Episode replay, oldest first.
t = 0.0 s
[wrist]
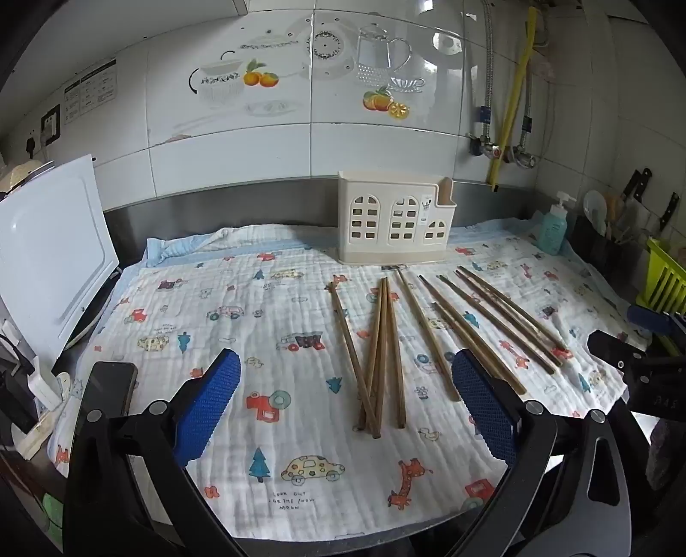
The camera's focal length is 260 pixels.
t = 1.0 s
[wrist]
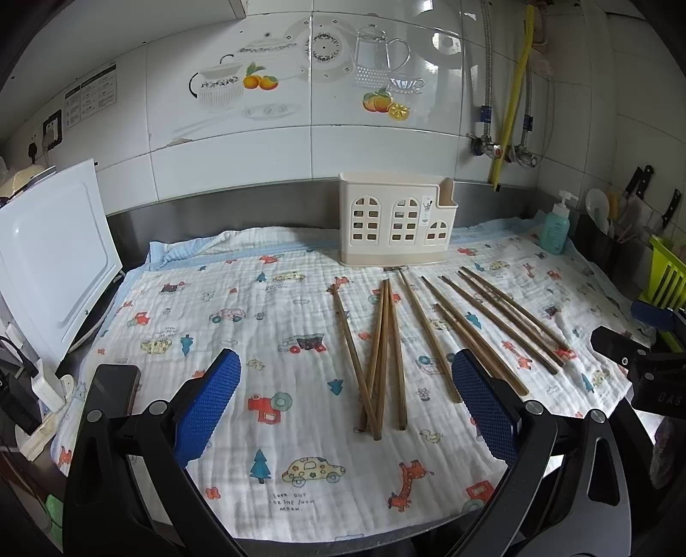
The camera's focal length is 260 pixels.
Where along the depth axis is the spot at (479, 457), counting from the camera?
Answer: 0.171 m
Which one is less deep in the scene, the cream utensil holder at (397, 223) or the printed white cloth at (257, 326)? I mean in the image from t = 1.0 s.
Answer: the printed white cloth
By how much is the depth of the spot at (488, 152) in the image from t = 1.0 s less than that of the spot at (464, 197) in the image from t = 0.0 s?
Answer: 0.094 m
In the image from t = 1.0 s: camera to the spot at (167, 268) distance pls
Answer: 0.419 m
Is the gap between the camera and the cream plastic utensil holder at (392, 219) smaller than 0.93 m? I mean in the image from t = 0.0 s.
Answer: yep
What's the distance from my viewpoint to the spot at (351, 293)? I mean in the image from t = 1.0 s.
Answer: 0.373 m
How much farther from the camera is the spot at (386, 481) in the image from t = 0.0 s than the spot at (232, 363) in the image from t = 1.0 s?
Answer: 0.060 m
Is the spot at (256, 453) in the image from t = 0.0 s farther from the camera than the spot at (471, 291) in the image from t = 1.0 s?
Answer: nope
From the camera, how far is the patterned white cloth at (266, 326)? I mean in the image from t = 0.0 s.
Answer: 0.309 m
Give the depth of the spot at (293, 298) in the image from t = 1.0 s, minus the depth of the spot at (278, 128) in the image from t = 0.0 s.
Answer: -0.064 m
